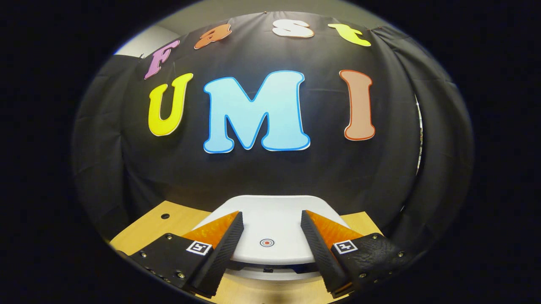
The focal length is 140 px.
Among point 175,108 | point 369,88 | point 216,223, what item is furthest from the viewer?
point 175,108

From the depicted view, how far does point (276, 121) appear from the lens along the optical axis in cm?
38.6

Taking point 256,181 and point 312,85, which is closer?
point 312,85

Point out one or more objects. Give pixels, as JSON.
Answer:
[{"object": "pale lid", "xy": [271, 228]}]

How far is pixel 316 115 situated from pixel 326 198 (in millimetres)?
355

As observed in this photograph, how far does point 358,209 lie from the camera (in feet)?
1.652

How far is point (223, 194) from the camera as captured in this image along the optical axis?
50.2cm

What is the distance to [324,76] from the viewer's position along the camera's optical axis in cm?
35.0

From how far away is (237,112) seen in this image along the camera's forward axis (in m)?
0.391

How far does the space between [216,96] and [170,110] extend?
0.826 ft

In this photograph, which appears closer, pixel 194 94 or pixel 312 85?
pixel 312 85

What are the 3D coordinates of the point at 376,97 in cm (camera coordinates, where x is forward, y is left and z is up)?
(35.2, -40.8, 26.1)

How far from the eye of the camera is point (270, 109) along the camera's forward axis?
38.0 centimetres

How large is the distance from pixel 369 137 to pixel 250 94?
0.459 m

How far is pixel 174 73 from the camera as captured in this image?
394 mm

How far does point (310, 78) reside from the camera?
35.7 cm

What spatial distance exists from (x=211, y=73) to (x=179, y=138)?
32.2 cm

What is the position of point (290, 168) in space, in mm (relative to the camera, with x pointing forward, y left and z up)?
(440, -62, -44)
